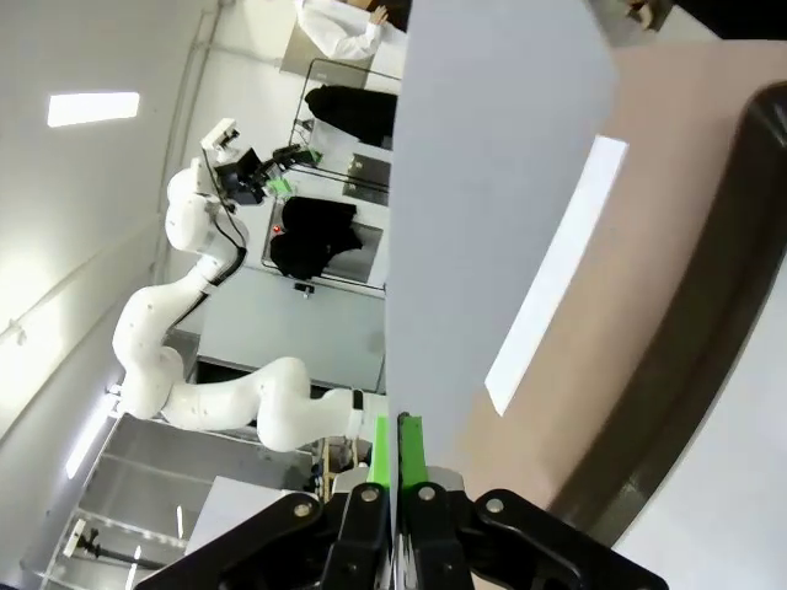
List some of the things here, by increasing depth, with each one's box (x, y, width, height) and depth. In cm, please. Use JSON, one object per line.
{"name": "white paper strip", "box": [484, 136, 143, 279], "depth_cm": 39.6}
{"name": "black jacket", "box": [305, 86, 92, 60], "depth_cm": 394.6}
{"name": "black jacket", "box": [271, 197, 92, 83], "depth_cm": 457.1}

